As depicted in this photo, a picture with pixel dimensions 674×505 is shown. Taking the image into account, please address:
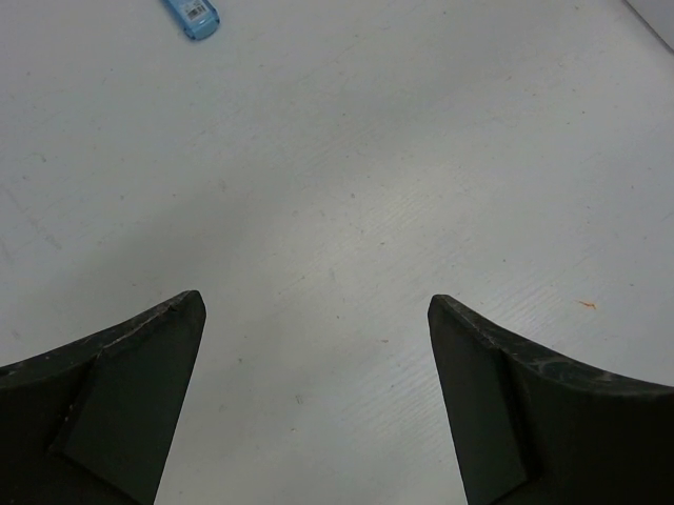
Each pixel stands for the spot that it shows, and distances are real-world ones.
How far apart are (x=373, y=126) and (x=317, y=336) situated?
0.149 metres

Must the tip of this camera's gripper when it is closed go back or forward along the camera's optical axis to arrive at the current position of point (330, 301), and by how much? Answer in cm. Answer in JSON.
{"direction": "forward", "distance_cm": 12.3}

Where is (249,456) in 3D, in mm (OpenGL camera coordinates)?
(-51, -126, -260)

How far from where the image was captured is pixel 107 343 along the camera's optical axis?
0.094m

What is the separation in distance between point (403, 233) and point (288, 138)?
10.4cm

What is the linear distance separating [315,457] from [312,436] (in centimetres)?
1.3

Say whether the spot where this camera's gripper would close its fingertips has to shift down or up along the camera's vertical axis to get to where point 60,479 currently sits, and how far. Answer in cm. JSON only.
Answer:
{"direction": "down", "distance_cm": 2.4}

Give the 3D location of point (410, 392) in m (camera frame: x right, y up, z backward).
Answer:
(0.052, -0.088, -0.265)

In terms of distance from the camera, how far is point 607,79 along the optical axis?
0.968 ft

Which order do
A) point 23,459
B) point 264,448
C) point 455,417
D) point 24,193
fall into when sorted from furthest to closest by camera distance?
point 24,193 > point 264,448 > point 455,417 > point 23,459

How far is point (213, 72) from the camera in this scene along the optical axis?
29.5 centimetres

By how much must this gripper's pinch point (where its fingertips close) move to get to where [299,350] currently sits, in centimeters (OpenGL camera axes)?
(-1.4, -4.5, -11.9)

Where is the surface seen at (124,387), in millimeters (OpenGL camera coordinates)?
(-48, -31, -95)

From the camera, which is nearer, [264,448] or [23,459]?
[23,459]

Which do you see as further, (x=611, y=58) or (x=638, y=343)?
(x=611, y=58)

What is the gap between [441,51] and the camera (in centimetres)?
29.8

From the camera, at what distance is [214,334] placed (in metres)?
0.270

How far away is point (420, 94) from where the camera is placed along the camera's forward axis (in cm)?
29.3

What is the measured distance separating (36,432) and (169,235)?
0.735ft

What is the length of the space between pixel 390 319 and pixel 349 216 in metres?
0.074

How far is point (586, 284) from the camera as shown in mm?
274

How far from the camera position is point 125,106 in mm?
291

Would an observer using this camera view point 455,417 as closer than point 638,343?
Yes

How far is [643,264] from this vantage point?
27.6 cm

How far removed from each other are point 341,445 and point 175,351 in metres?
0.172

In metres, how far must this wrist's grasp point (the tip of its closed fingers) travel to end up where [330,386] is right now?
0.134

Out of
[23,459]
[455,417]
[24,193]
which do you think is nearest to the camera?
[23,459]
